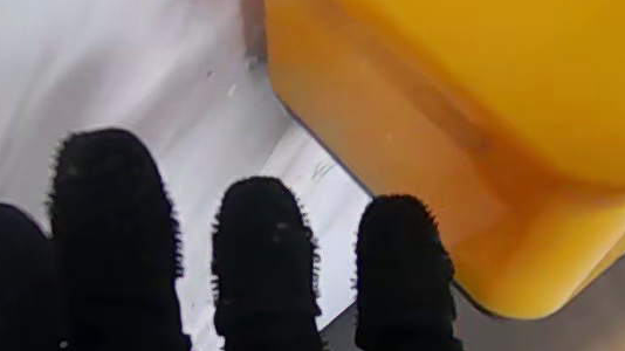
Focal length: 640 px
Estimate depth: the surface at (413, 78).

Seen from the camera, the surface at (413, 78) lies at a depth of 132 mm.

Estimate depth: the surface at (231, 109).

Seen from the camera, the surface at (231, 109) lies at a depth of 211 mm.

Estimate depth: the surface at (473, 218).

Seen from the camera, the surface at (473, 218) lies at a depth of 142 mm.

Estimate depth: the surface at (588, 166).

Seen from the camera, the surface at (588, 166) lies at a depth of 112 mm.

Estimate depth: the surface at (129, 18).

Seen from the camera, the surface at (129, 18) lies at a depth of 159 mm.

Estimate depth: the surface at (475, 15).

Seen from the camera, the surface at (475, 15) lies at a depth of 129 mm.

